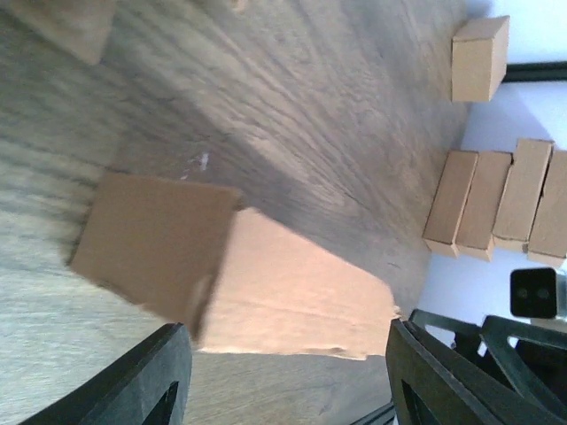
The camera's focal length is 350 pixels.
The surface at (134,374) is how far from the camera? 6.3 cm
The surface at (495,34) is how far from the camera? 52.5 cm
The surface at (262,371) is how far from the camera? 31.4 cm
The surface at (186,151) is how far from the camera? 20.6 cm
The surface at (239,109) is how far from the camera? 23.3 cm
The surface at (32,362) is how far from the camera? 16.2 cm
